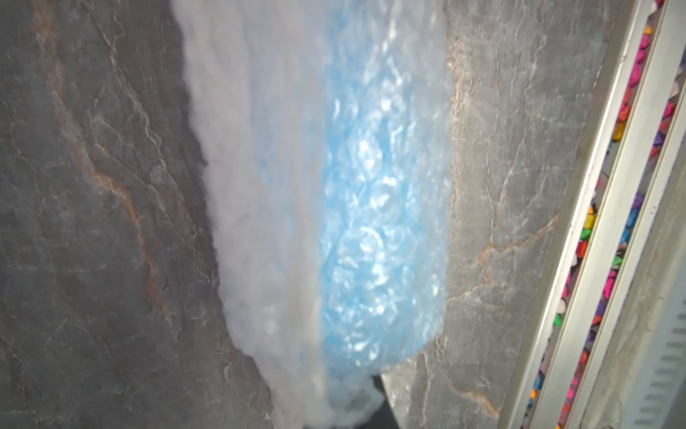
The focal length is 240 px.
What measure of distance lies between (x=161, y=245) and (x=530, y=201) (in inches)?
8.82

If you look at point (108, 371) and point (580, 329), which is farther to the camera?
point (580, 329)

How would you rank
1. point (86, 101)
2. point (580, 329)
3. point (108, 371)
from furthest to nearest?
1. point (580, 329)
2. point (108, 371)
3. point (86, 101)

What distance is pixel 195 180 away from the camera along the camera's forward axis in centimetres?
13.5

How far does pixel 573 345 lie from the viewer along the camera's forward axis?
0.177 meters

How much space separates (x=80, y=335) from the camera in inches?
5.81

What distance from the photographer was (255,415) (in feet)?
0.546

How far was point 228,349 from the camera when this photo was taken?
0.511 feet

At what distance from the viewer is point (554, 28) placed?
0.132 m

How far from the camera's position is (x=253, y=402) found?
16.4 cm

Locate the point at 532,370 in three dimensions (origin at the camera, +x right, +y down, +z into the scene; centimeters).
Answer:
(13.8, 11.0, 17.8)

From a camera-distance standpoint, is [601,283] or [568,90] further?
[601,283]

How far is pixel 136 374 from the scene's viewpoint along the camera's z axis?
155 millimetres

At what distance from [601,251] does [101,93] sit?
12.39 inches

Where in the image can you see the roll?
(356, 222)

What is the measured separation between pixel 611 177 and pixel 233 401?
285 mm

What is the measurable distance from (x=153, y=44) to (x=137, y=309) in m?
0.141

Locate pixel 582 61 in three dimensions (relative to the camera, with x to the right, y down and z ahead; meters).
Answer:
(0.135, -0.080, 0.136)
